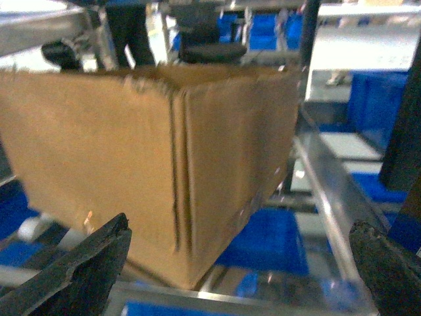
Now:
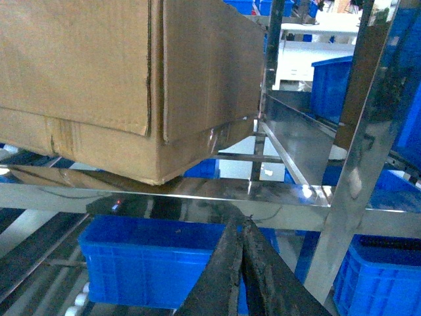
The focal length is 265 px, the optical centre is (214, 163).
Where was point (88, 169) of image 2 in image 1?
hidden
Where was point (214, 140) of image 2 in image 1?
[244, 214]
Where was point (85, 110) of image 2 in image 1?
hidden
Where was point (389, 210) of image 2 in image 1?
out of view
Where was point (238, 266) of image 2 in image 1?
on the gripper
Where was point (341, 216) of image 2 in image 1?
out of view
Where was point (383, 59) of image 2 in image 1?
out of view
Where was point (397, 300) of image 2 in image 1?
out of view
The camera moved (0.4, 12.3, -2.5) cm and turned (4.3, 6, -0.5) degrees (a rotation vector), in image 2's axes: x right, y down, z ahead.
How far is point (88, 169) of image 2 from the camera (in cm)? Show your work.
Match in image 1: hidden, so can't triangulate
Depth by eye: about 34.0 cm
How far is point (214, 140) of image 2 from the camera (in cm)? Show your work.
Match in image 1: (244, 214)
Lens distortion: small
With the camera's turn undone = (244, 214) rotated by (-4.3, -6, 0.5) degrees = (216, 235)
Shift in y = 235 - 140 = 95 px
Pixels from centre = 235 - 163 = 72 px
Depth = (focal length * move down - pixels from centre * move ahead) / shift = (265 * 12.3 - 72 * (-2.5)) / 95 = (3259.5 - (-180)) / 95 = 3439.5 / 95 = 36.2 cm
